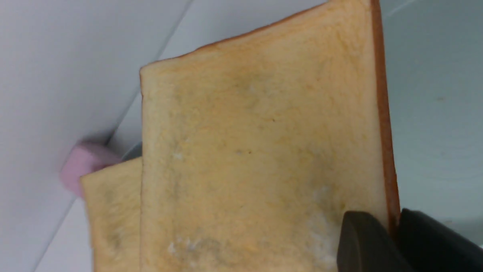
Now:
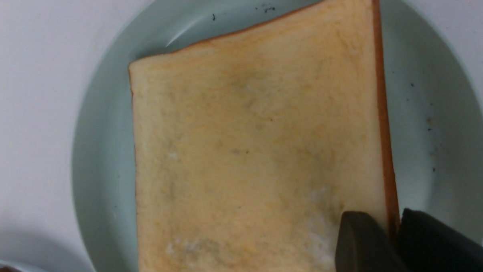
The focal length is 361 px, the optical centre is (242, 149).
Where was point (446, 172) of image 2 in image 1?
out of view
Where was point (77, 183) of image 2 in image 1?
hidden
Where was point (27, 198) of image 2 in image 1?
hidden
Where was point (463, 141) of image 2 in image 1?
out of view
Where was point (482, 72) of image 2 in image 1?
out of view
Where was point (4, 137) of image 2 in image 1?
hidden
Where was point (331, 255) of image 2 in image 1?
moved
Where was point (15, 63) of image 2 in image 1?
out of view
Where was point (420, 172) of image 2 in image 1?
out of view
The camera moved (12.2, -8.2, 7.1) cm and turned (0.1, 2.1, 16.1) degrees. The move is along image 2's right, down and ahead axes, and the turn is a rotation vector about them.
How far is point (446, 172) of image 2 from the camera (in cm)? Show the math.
In image 1: out of view, so can't triangulate
Depth ~ 15.3 cm
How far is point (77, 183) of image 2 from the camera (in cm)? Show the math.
In image 1: hidden, so can't triangulate
Depth ~ 19.3 cm
